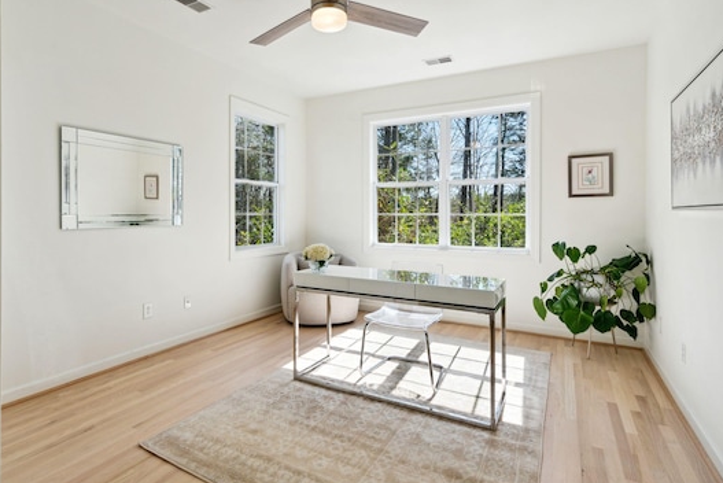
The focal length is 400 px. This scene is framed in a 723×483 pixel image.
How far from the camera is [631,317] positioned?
11.8ft

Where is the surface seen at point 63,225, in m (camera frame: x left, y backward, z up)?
(2.09, -2.69, 0.11)

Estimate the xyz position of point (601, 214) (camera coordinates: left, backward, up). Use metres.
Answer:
(-2.25, -3.98, 0.26)

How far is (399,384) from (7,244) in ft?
8.97

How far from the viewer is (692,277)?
250cm

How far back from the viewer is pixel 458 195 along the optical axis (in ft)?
15.3

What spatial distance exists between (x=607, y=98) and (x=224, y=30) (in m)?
3.51

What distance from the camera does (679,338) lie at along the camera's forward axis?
2767mm

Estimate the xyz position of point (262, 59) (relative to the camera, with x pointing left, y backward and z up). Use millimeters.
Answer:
(996, -3939, 1823)

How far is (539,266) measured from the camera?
4.24 meters

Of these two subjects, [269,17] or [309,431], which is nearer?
[309,431]

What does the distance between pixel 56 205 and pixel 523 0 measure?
3.59 m

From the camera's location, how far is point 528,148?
4255 mm

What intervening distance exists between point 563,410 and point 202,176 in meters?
3.48

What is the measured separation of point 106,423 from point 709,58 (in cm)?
383

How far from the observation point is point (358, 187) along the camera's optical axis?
16.5 feet

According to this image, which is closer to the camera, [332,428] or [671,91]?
[332,428]

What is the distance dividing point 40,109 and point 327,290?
2285mm

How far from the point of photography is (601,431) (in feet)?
7.86

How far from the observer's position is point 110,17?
2.92 m

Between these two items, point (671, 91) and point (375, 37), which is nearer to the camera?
point (671, 91)

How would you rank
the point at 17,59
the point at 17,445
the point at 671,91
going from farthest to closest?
the point at 671,91, the point at 17,59, the point at 17,445

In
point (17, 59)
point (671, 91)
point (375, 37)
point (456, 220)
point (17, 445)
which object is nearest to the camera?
point (17, 445)
